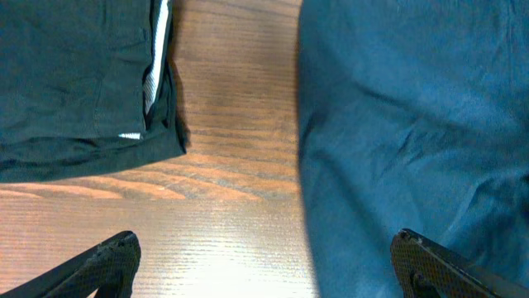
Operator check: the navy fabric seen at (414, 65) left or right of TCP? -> right
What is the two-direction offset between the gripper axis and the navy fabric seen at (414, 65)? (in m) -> 0.161m right and 0.026m up.
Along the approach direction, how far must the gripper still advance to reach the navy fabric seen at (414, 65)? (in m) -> Approximately 0.231m.
